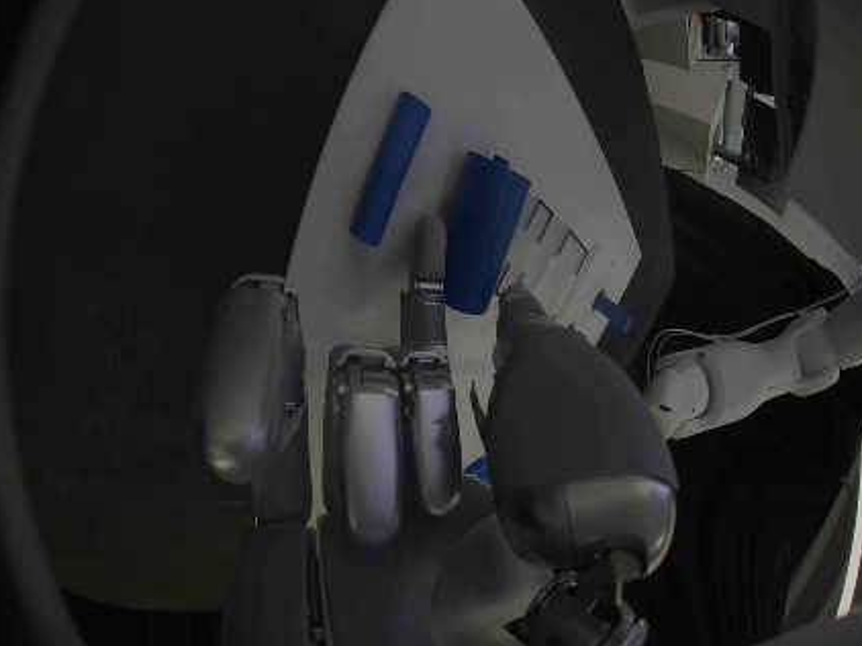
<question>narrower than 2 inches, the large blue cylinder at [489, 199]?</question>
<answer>yes</answer>
